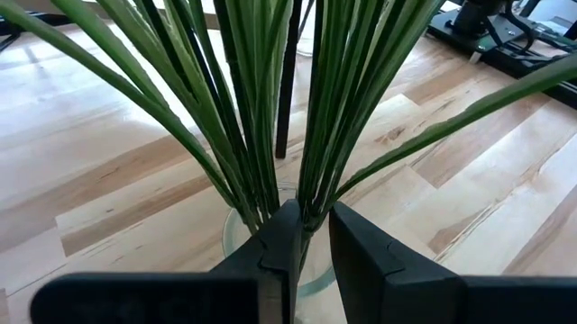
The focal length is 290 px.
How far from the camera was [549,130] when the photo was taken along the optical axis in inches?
15.73

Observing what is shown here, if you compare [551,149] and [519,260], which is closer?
[519,260]

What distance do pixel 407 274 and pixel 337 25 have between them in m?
0.068

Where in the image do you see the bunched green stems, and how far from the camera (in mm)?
(261, 107), 98 mm

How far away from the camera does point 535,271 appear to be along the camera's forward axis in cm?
26.4

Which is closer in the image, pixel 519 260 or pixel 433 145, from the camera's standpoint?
pixel 519 260

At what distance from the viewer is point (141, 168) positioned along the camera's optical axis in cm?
29.6

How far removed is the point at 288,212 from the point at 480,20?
57.9cm

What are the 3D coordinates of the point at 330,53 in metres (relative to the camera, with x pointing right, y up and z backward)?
(0.012, 0.033, -0.088)

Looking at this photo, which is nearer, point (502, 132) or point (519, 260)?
point (519, 260)

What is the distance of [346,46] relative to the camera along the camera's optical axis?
8.6 cm

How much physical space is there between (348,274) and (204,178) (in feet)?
0.788

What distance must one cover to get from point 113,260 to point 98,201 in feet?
0.211

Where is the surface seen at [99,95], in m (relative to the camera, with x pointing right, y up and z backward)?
(-0.238, 0.086, -0.361)

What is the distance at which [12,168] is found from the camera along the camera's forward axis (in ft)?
0.922

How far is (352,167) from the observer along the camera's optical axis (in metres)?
0.327

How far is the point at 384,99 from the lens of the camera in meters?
0.412

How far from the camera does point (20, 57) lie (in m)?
0.394
